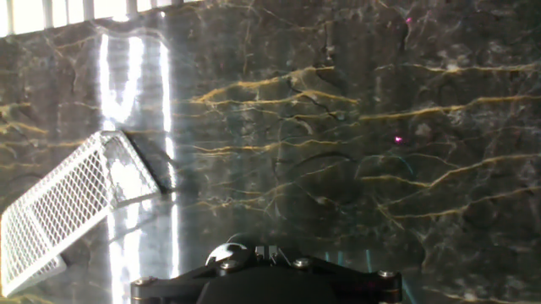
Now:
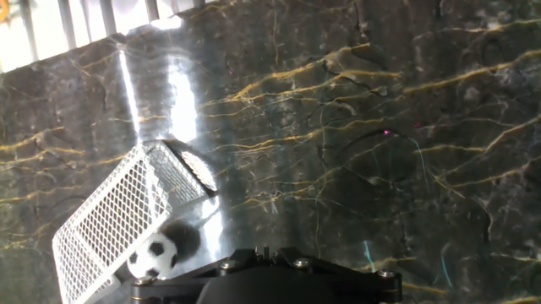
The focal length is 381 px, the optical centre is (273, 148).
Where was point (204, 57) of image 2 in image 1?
[174, 55]
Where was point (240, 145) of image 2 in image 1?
[199, 147]
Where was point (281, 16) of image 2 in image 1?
[254, 27]
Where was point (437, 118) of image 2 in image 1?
[387, 149]
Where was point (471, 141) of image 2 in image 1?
[416, 176]
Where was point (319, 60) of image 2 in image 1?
[284, 75]
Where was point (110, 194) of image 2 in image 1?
[66, 177]
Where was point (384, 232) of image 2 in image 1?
[324, 252]
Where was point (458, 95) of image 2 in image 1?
[410, 129]
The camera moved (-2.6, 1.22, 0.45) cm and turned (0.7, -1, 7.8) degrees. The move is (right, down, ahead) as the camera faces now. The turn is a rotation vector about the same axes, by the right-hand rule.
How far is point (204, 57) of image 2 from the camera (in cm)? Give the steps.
Same point in image 1: (174, 55)
Lens distortion: small
Corrected for the turn = (174, 55) rotated by (-0.7, 1, -7.8) degrees = (170, 74)
Disparity in x = 170 − 204 = -34 px
Pixels from centre = 170 − 273 = -103 px
Depth = (focal length × move right − pixels from centre × move ahead) ÷ disparity = (381 × (-2.6) − (-103) × 0.45) ÷ (-34) = (-990.6 − (-46.35)) ÷ (-34) = -944.25 ÷ (-34) = 27.8 cm
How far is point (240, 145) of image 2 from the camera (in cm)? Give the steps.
Same point in image 1: (199, 147)
Lens distortion: small
Corrected for the turn = (199, 147) rotated by (-0.7, 1, -7.8) degrees = (207, 161)
Disparity in x = 207 − 240 = -33 px
Pixels from centre = 207 − 273 = -66 px
Depth = (focal length × move right − pixels from centre × move ahead) ÷ disparity = (381 × (-2.6) − (-66) × 0.45) ÷ (-33) = (-990.6 − (-29.7)) ÷ (-33) = -960.9 ÷ (-33) = 29.1 cm
